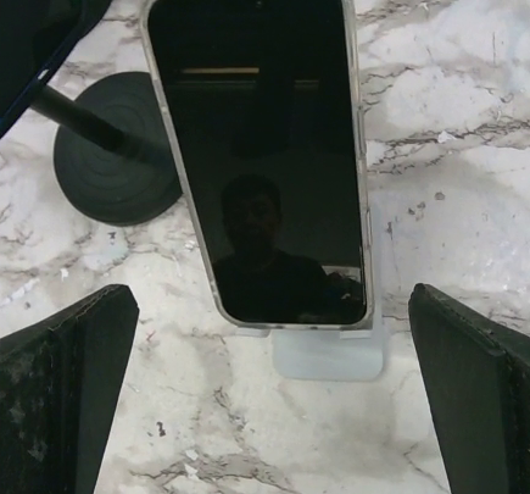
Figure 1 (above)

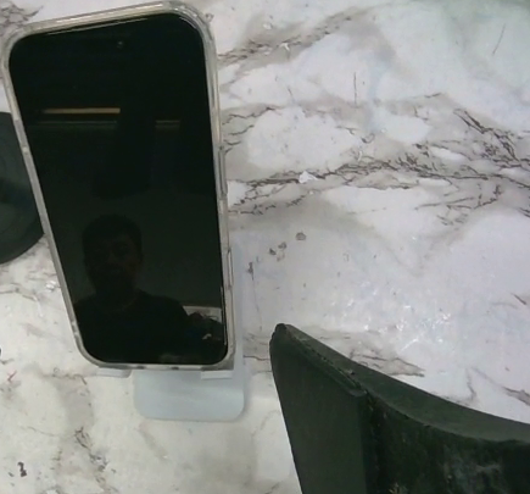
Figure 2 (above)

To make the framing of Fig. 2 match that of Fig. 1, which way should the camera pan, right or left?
Left
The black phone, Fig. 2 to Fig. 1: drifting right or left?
Right
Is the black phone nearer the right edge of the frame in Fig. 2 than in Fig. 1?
No
